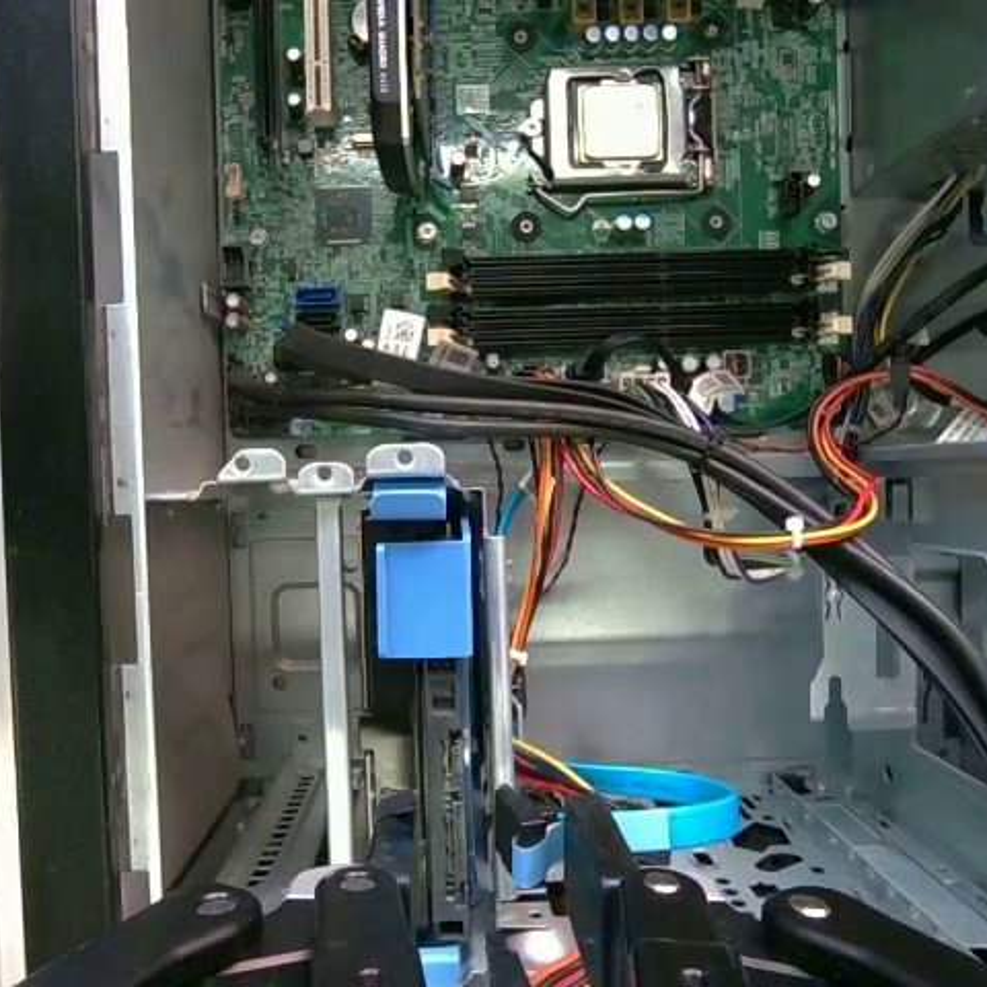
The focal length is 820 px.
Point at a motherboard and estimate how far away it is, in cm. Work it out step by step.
Pixel: (476, 186)
Opposite edges: (221, 212), (839, 212)
Apparent size = 839 - 221 = 618 px
True size ≈ 24.5 cm
Depth = focal length × true size / apparent size = 820 × 24.5 / 618 = 32.5 cm
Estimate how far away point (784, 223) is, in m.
0.321
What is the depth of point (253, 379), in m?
0.296
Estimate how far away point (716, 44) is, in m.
0.318
